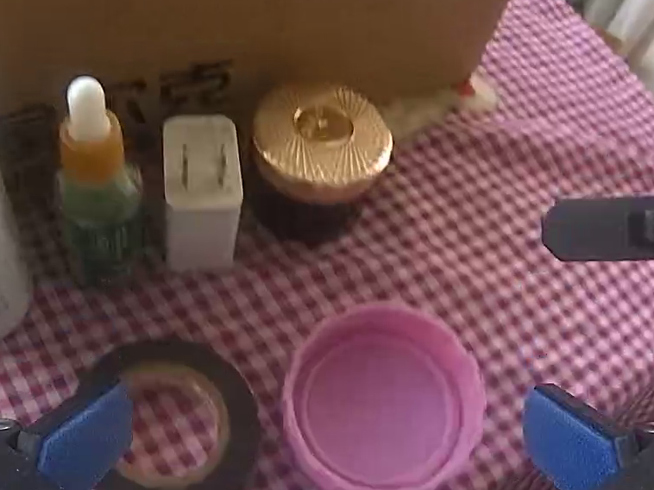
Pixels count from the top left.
Input: If a card slides sideways across the lens and the black tape roll seen at (179,430) is still visible after the gold-lidded jar seen at (321,164) is hidden, which side did the card come from, left or right?
(1) left
(2) right
Output: (2)
Input: If the camera were pointing due south, would the white plug adapter seen at (202,190) be east or west of the dropper bottle seen at (97,185)?
(1) east
(2) west
Output: (2)
Input: To set a cup down as far from the cardboard box seen at (172,12) as possible, which side of the image should it go on, right or left?
(1) left
(2) right
Output: (2)
Input: Turn the picture a full 360 degrees. Is the black tape roll seen at (179,430) now to the left or right of the pink cap seen at (381,402)?
(1) right
(2) left
Output: (2)
Input: Rotating the picture 90 degrees counterclockwise, which would sit farther left, the white plug adapter seen at (202,190) or the pink cap seen at (381,402)?
(1) the pink cap
(2) the white plug adapter
Output: (2)
Input: Would a leftward swipe starting at the dropper bottle seen at (97,185), as seen by the camera, head toward the pink cap seen at (381,402)?
(1) yes
(2) no
Output: (2)
